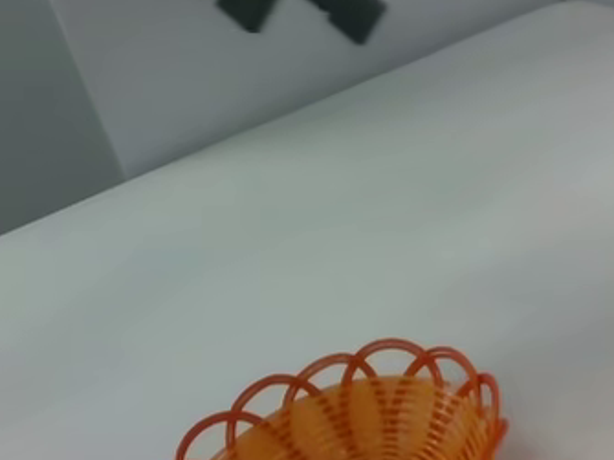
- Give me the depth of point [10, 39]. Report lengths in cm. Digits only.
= 120.4
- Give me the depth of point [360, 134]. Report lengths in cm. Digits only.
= 81.8
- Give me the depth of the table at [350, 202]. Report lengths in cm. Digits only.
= 71.6
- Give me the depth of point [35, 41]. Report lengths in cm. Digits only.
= 121.2
